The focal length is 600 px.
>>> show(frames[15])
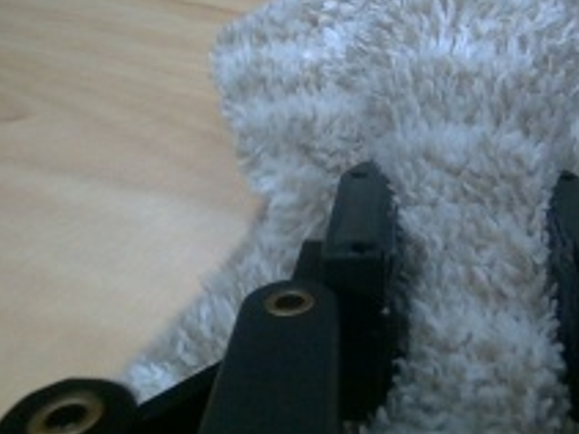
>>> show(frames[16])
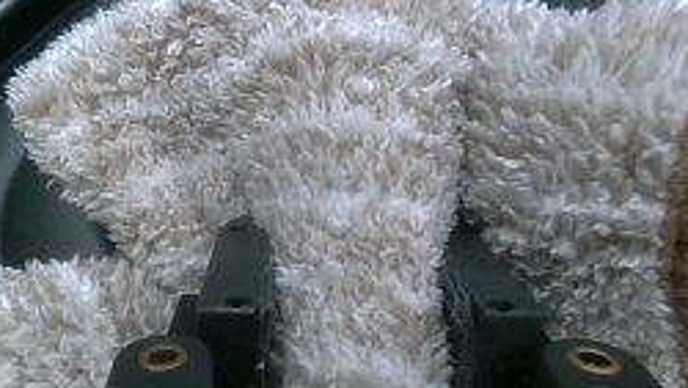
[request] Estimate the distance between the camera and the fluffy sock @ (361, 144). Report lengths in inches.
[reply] 3.8
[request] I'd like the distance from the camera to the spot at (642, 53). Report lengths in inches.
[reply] 3.8
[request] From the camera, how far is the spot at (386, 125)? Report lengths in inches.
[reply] 3.8
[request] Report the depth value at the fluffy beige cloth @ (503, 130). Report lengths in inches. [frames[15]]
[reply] 3.5
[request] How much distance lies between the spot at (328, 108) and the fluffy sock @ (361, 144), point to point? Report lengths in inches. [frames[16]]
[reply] 0.3
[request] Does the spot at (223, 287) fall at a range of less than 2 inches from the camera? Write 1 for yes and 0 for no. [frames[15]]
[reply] 0
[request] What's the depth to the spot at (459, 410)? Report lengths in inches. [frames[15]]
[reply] 3.0
